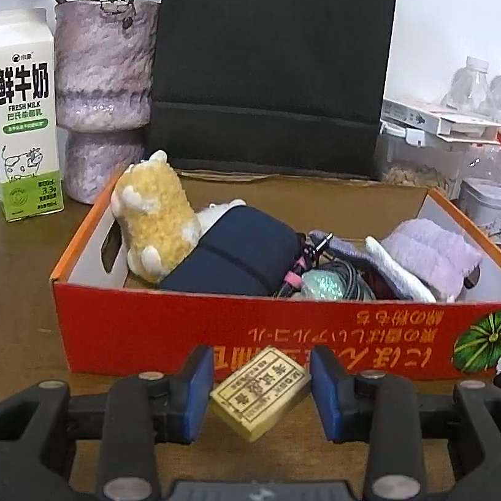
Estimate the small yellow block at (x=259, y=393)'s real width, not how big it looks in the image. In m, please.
0.02
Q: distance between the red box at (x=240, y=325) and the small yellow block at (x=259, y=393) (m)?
0.13
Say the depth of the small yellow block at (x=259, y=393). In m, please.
0.13
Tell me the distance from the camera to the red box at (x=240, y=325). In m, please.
0.26
